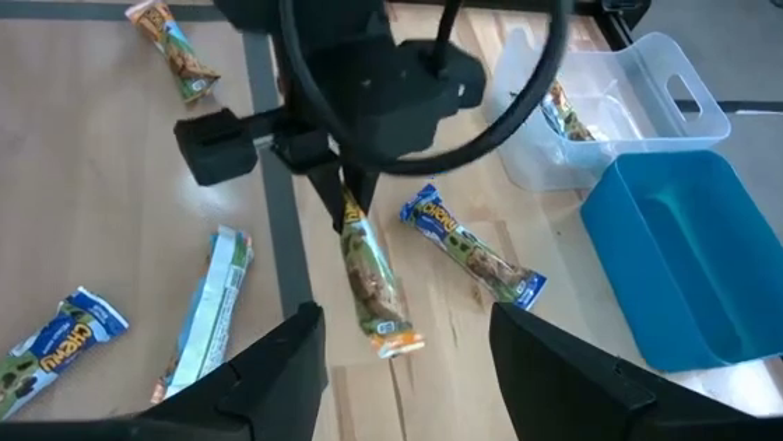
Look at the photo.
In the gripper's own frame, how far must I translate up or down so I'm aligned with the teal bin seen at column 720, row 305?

Down: 5.5 in

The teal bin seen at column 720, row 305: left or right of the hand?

Right

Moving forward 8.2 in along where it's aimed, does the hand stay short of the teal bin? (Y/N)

Y

